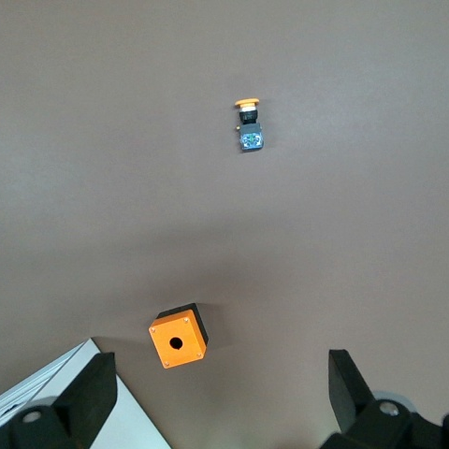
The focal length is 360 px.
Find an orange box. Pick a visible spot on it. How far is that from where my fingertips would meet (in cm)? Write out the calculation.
Where the fingertips would meet: at (222, 357), depth ≈ 16.4 cm
Orange box: at (179, 334), depth ≈ 59.0 cm
Forward = object depth − fingertip depth = 59.0 − 16.4 = 42.6 cm
Right of the fingertips ≈ -9.9 cm
Down from the fingertips ≈ 11.7 cm
Total distance = √(forward² + right² + down²) = √(42.6² + (-9.9)² + 11.7²) = 45.3 cm
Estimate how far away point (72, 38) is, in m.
0.579
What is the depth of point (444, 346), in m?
0.638
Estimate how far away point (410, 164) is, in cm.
58.7
